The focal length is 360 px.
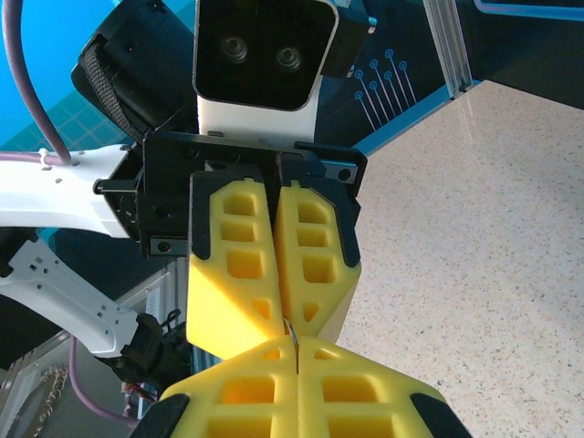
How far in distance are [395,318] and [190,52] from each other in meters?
0.410

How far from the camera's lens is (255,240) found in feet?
0.374

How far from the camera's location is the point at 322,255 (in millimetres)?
116

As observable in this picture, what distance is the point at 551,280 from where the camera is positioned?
1.355ft

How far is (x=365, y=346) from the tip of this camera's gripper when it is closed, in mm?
415

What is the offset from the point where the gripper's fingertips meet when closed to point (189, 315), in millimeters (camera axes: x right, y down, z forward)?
(-33, -6, 17)

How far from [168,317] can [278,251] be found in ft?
2.093

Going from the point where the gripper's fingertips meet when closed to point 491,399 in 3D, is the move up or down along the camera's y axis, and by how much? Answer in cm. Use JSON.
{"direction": "down", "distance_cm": 14.9}

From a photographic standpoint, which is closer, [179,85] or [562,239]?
[179,85]

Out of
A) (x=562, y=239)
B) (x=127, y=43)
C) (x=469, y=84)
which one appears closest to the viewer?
(x=127, y=43)

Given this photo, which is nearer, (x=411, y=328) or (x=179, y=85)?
(x=179, y=85)

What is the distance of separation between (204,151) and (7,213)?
0.247 m

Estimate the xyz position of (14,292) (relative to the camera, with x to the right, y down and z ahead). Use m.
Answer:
(-0.308, 0.077, 0.390)

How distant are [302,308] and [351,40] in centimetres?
8.9

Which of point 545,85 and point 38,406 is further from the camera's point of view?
point 38,406

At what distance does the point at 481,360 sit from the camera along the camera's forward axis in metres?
0.395

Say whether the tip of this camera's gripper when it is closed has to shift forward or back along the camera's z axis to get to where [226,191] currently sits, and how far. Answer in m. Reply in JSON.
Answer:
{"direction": "forward", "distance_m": 0.030}

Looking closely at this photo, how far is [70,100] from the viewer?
0.625m

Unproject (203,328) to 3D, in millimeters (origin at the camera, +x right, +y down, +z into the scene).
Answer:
(-27, 32, 108)

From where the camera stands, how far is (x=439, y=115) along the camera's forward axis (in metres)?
0.724

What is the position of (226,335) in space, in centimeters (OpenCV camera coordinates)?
(-1.9, 3.2, 10.3)

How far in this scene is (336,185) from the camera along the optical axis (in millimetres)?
140

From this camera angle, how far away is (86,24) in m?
0.573

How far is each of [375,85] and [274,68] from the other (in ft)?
2.306

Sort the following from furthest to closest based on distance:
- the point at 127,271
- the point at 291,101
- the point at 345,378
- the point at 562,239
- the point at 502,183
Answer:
the point at 127,271
the point at 502,183
the point at 562,239
the point at 291,101
the point at 345,378

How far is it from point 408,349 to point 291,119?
38.5cm

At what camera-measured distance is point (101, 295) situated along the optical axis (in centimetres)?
47.7
